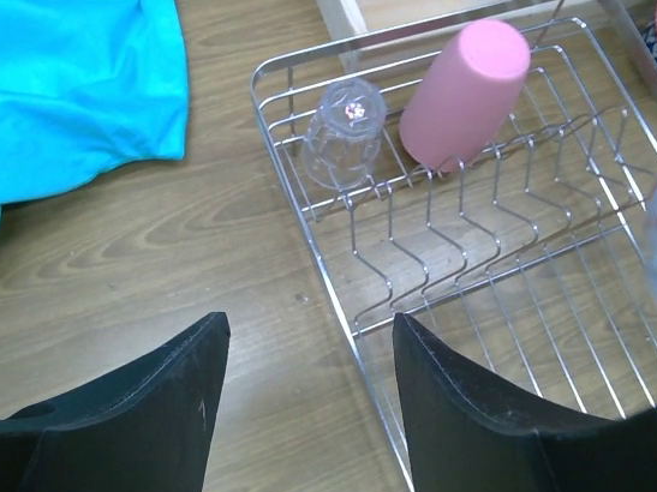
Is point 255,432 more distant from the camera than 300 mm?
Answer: yes
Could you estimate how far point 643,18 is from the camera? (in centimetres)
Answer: about 52.3 cm
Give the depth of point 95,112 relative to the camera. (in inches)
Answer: about 13.7 in
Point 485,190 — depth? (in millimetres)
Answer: about 444 mm
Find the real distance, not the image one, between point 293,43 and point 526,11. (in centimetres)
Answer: about 22.0 cm
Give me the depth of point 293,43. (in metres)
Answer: about 0.461 m
